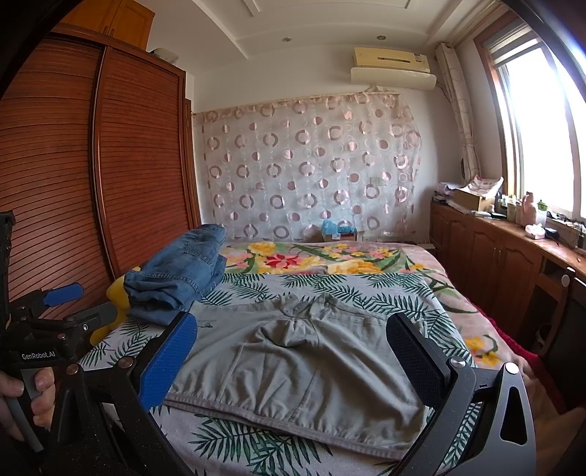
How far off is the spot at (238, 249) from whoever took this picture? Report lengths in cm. The depth is 150.5 cm.
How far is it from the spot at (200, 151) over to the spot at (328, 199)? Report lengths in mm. The distance is about 1483 mm.
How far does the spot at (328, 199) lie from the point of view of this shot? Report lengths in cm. 215.1 cm, roughly.
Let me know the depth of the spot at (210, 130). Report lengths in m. It's 2.119 m away.
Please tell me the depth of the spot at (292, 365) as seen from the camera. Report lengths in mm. Estimated at 205 mm.
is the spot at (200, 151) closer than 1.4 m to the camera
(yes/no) No
